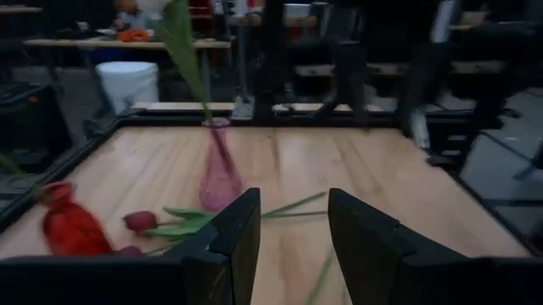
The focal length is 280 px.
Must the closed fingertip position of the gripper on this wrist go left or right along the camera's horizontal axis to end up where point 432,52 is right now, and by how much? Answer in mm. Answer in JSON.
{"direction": "right", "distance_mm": 120}

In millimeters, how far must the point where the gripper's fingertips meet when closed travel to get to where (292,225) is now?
309

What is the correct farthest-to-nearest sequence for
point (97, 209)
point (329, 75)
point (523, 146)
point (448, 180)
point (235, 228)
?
point (523, 146) → point (448, 180) → point (97, 209) → point (329, 75) → point (235, 228)

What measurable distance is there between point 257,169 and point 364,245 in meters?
0.468

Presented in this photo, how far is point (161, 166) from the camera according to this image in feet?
1.779

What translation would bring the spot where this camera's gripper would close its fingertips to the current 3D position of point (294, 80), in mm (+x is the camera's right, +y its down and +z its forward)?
(13, -97, 182)

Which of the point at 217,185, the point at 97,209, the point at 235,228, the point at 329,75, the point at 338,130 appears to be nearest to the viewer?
the point at 235,228

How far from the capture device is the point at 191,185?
48.8cm

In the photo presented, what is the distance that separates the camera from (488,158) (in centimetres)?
226.7

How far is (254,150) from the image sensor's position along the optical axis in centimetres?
60.5

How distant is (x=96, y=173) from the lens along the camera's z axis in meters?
0.517

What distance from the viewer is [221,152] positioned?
13.84 inches

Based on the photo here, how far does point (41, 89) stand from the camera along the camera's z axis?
6.544 feet

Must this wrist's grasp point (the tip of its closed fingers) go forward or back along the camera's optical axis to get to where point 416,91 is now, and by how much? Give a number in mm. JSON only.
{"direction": "forward", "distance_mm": 121}

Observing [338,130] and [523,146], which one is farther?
[523,146]

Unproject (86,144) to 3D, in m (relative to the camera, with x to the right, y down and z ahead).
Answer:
(-0.400, -0.022, 0.582)

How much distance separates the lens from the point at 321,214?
0.429 meters

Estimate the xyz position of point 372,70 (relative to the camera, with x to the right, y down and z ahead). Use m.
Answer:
(0.091, -0.078, 0.253)

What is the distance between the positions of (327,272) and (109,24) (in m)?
3.614

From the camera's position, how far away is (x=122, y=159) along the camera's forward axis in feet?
1.844

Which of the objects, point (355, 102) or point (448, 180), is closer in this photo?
point (355, 102)

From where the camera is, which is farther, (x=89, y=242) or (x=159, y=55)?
(x=159, y=55)

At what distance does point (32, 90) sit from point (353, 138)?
2356mm

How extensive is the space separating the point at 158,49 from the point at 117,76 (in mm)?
495

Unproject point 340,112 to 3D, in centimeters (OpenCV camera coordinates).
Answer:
(18.4, -11.6, 75.0)

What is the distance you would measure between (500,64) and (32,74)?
424.0 centimetres

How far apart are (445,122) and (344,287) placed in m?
0.595
